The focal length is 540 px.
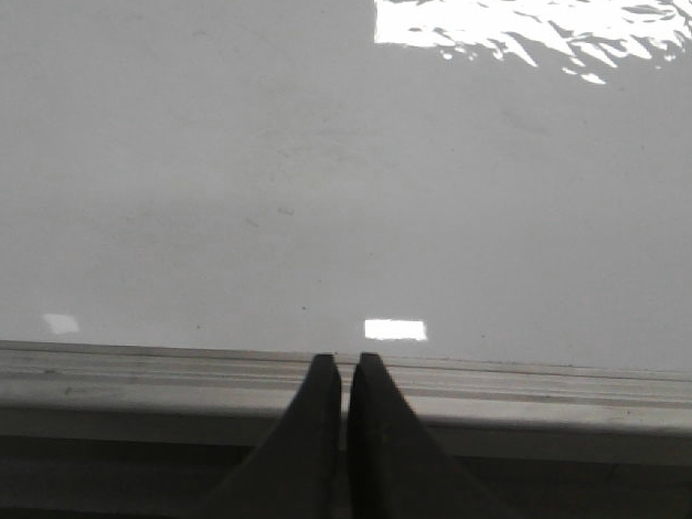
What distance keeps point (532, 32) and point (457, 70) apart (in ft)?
0.10

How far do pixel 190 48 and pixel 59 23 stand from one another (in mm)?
47

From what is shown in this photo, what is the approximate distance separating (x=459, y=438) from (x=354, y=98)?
120mm

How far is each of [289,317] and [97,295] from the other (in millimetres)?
66

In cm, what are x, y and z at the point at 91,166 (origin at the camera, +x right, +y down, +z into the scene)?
(-8.8, -3.2, 18.9)

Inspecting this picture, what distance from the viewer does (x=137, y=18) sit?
0.19m

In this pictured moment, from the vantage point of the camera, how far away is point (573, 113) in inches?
7.38

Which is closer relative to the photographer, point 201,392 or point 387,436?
point 387,436

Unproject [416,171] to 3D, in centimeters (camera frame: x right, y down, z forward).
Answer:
(2.5, -3.1, 18.8)

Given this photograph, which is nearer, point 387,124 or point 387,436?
point 387,436

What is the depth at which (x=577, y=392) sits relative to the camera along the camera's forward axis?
0.601 ft

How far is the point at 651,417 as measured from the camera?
0.18 meters

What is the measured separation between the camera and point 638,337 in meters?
0.18

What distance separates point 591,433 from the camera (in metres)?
0.18

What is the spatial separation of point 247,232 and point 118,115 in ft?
0.20

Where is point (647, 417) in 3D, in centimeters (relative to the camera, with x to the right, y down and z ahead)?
(9.8, 5.1, 18.1)

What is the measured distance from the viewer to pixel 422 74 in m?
0.19

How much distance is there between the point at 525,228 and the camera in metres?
0.19

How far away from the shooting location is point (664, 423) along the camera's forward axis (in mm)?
179

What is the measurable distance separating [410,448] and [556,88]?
153 millimetres
